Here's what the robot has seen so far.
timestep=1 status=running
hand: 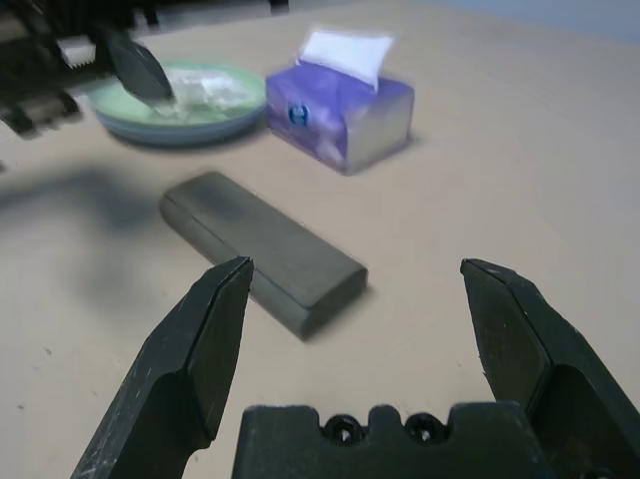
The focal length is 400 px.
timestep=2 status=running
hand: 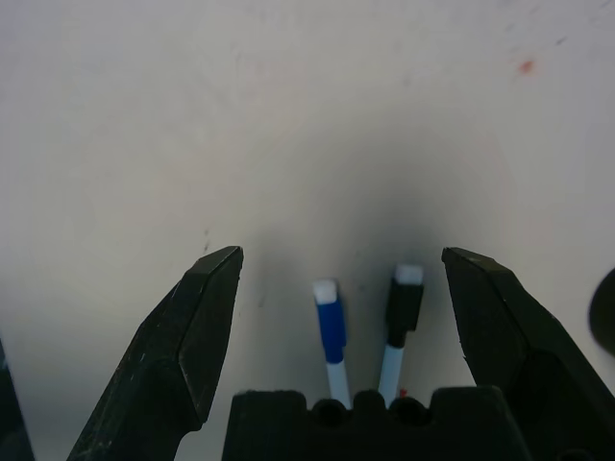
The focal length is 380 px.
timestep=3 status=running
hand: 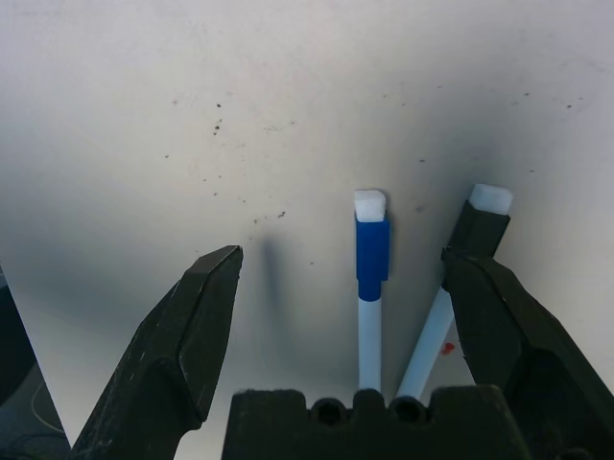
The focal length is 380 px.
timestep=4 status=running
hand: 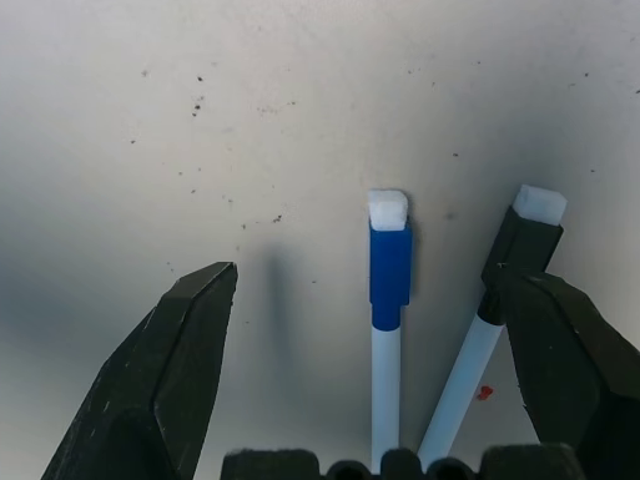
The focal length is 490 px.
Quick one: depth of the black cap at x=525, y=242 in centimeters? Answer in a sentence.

That's 12.9 centimetres.

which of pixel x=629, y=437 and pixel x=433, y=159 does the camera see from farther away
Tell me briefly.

Pixel x=433, y=159, by depth.

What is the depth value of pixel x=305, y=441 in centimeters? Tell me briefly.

17.9 centimetres.

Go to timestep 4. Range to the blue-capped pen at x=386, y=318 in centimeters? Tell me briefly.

Looks like 14.6 centimetres.

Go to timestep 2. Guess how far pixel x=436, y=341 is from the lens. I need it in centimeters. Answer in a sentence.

The depth is 19.4 centimetres.

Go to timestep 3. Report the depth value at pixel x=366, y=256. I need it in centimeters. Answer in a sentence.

Pixel x=366, y=256 sits about 14.0 centimetres away.

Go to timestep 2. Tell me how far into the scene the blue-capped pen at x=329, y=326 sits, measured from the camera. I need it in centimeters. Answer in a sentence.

It's about 17.7 centimetres away.

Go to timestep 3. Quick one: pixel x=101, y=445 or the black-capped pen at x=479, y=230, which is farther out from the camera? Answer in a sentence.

It would be the black-capped pen at x=479, y=230.

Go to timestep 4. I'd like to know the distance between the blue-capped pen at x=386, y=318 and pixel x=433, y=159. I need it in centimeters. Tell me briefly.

About 4.8 centimetres, straight-line.

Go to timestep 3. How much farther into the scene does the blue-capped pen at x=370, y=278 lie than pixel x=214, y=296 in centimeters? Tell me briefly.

4.3 centimetres.

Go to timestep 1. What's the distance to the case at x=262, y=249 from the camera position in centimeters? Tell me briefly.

Approximately 23.9 centimetres.

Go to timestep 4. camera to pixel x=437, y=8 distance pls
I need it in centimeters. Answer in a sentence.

It's 11.6 centimetres away.

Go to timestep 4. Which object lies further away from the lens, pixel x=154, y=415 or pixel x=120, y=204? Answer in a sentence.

Pixel x=120, y=204 is more distant.

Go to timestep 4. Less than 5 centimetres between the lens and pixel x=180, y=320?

no

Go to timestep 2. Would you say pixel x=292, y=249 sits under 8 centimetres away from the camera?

no

